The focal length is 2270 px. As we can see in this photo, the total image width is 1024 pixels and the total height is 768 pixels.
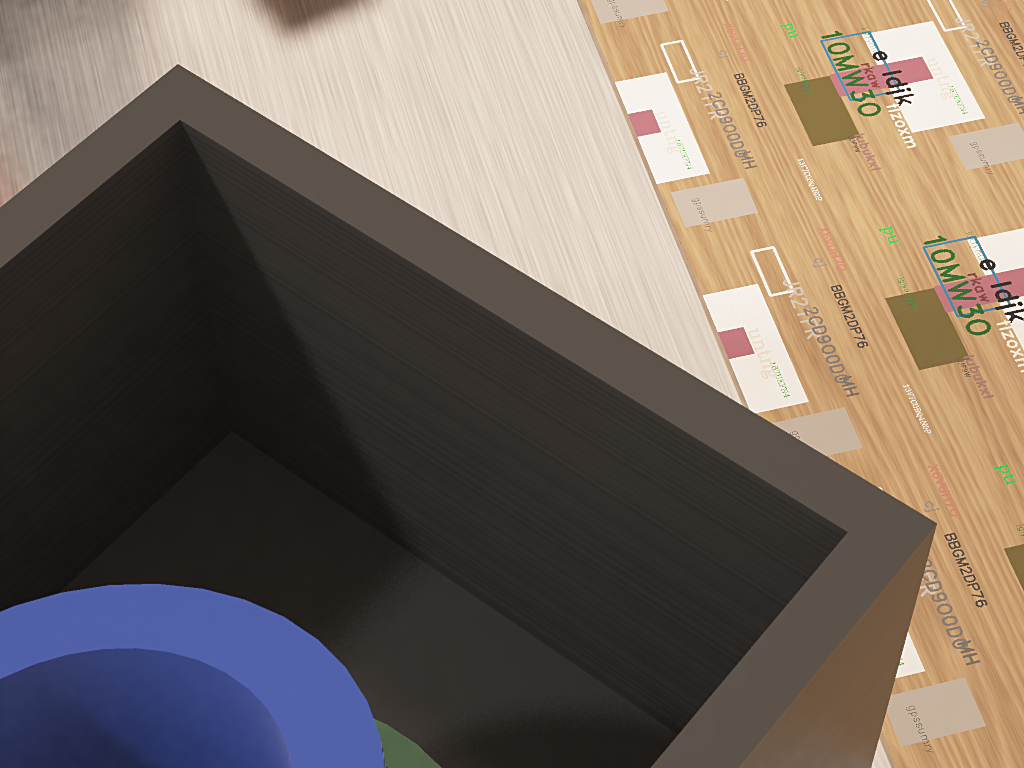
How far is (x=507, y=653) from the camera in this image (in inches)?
21.76

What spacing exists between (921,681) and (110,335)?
111.9 centimetres

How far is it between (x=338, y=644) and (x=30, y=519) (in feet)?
0.264

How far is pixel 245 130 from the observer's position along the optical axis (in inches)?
19.61

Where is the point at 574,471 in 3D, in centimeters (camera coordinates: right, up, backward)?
(1.3, -1.9, -48.8)

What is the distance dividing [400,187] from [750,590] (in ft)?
0.717

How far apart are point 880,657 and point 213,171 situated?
181 millimetres

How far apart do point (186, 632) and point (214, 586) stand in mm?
123

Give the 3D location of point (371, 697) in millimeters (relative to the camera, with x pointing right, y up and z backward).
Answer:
(-34, -75, -545)

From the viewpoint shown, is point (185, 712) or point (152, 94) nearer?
point (185, 712)

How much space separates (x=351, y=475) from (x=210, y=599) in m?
0.119

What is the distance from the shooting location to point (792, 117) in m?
1.876

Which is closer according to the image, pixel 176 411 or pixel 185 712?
pixel 185 712

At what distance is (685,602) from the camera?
494 millimetres

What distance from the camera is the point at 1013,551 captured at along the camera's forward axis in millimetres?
1619

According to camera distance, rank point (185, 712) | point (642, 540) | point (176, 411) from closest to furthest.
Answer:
point (185, 712)
point (642, 540)
point (176, 411)

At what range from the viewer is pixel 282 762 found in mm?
434

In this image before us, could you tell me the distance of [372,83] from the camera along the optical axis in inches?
26.56

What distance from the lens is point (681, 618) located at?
50.0 centimetres

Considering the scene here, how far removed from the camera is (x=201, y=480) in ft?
1.915

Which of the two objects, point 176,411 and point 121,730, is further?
point 176,411

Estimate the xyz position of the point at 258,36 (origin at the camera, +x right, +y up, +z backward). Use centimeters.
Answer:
(-7.7, 10.5, -68.7)

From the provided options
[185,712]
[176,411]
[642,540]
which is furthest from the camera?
[176,411]
